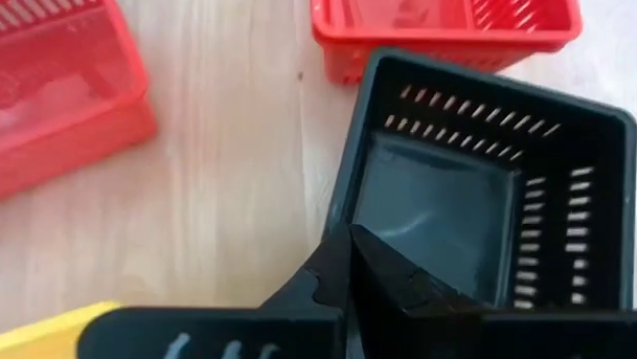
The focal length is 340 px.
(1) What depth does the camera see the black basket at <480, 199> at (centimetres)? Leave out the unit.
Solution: 17.7
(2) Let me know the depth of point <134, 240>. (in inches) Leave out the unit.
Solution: 6.4
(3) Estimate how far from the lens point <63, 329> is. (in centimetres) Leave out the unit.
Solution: 10.2
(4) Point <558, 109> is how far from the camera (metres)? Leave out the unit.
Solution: 0.141
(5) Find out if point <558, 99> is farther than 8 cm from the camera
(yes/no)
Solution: yes
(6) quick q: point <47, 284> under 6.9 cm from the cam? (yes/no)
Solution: no
